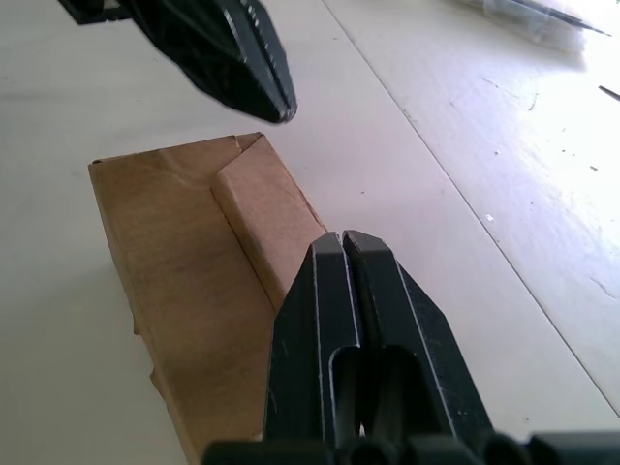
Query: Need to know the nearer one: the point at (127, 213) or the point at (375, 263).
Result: It's the point at (375, 263).
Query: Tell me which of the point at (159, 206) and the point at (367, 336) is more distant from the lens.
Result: The point at (159, 206) is the more distant one.
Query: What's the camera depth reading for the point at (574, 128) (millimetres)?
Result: Approximately 319 mm.
